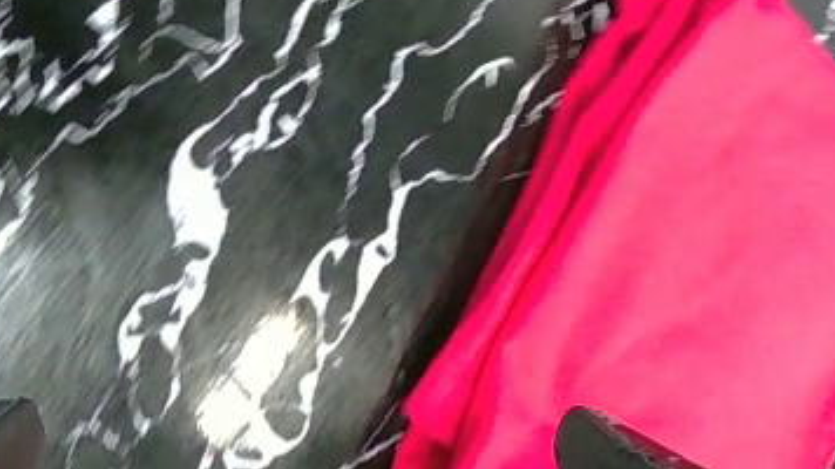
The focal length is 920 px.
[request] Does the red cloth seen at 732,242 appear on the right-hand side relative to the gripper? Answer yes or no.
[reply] Yes
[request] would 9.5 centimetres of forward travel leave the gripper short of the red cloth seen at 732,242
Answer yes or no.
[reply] Yes
